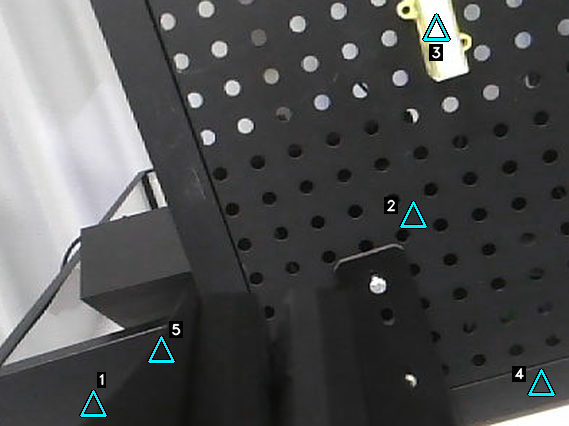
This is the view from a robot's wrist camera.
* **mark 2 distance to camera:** 28.8 centimeters
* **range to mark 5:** 9.4 centimeters
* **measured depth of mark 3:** 24.8 centimeters
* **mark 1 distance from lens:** 35.9 centimeters
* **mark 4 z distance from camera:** 31.3 centimeters
